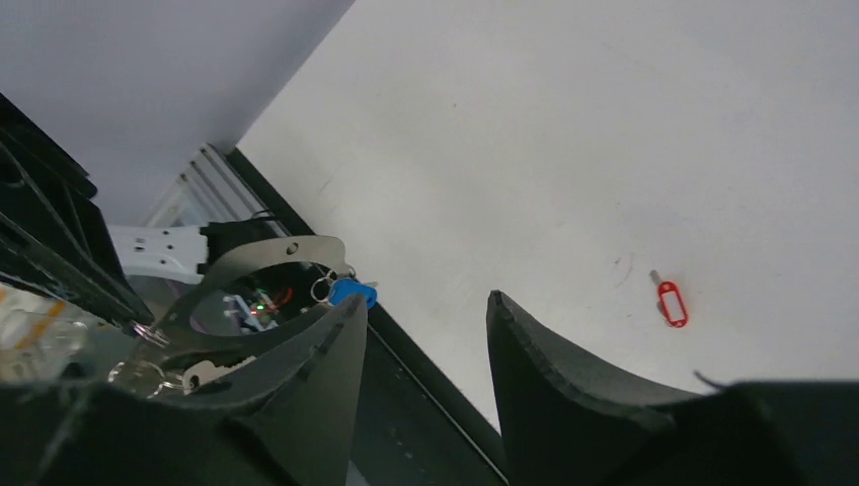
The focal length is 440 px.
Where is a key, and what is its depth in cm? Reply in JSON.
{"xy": [204, 370], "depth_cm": 22.2}
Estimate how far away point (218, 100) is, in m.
0.747
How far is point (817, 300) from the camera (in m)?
0.418
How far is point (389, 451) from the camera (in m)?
0.533
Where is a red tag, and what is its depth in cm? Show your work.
Pixel: (670, 293)
Opposite edges: (664, 281), (680, 327)
Size in pixels = sqrt((680 - 664)^2 + (327 - 281)^2) = 49 px
Physical size: about 4.9 cm
Distance from the camera = focal length * physical size / size in pixels = 440 * 4.9 / 49 = 44.0 cm
